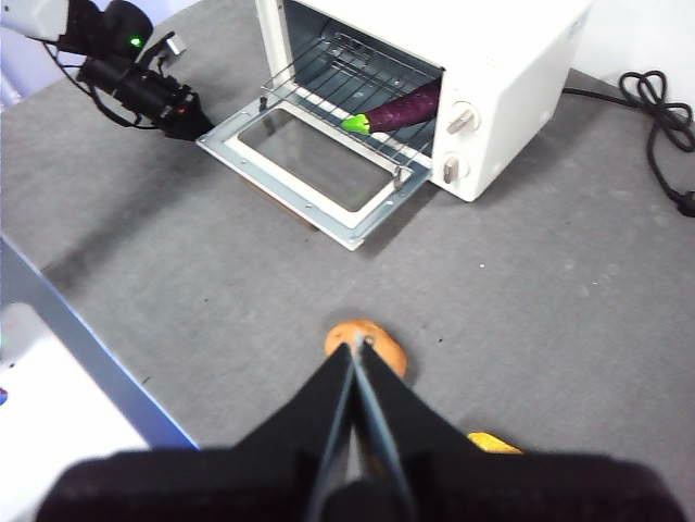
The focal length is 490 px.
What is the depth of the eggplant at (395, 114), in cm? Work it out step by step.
Actual size: about 3.5 cm
Opposite edges: (390, 101), (401, 128)
Apparent size = sqrt((401 - 390)^2 + (128 - 101)^2) = 29 px
Distance = focal length * actual size / apparent size = 490 * 3.5 / 29 = 59.1 cm
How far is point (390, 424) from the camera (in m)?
0.09
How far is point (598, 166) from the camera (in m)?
0.69
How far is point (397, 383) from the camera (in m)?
0.10
